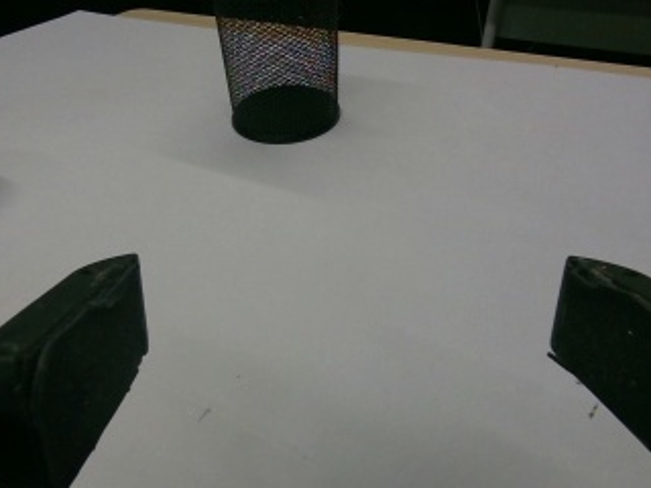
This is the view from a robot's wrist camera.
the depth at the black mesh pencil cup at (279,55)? 272 mm.
